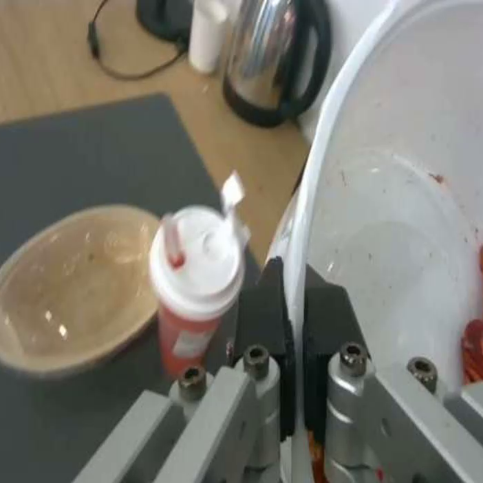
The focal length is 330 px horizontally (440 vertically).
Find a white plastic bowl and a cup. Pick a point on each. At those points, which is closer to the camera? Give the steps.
White plastic bowl: pixel (466, 91), depth ≈ 17.5 cm
Cup: pixel (208, 26), depth ≈ 67.2 cm
Comparison: 17.5 < 67.2
Closer: white plastic bowl
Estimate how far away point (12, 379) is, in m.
0.384
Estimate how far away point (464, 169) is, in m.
0.197
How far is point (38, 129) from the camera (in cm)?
54.1
